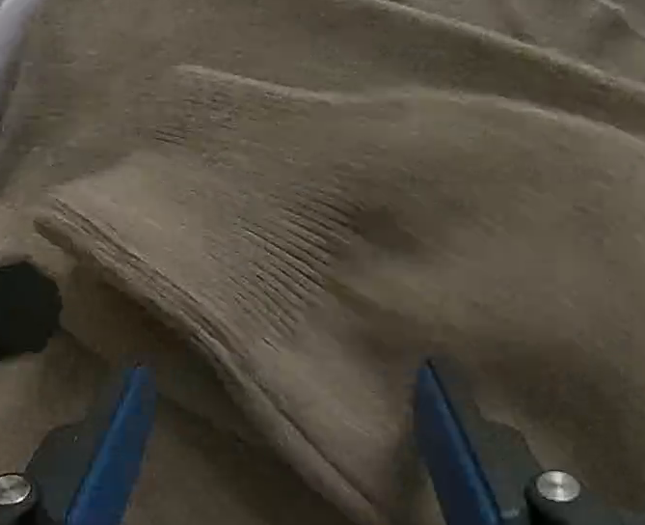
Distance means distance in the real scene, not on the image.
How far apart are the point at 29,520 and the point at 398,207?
0.312ft

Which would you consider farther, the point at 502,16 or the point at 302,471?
the point at 502,16

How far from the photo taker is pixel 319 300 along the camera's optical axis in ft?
0.42

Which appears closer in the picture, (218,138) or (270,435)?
(270,435)

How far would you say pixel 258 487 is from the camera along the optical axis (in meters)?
0.14

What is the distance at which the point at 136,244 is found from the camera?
12.8cm

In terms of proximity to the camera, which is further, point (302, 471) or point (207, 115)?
point (207, 115)

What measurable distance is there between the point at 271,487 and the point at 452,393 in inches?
2.30

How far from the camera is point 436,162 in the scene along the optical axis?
0.417 ft

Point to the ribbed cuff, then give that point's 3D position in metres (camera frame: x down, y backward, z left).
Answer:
(200, 262), at (0.000, -0.129, 0.027)

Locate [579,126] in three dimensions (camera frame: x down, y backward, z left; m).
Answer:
(-0.030, -0.124, -0.059)

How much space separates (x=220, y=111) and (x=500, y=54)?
7.5 cm

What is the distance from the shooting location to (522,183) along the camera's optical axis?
123 mm

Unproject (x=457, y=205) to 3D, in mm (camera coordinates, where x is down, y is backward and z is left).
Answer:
(-12, -125, -29)

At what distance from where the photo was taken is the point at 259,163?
0.14 metres

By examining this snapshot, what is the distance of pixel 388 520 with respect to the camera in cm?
11.4

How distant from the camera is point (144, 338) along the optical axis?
140 millimetres

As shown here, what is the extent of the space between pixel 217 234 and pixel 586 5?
0.13 meters
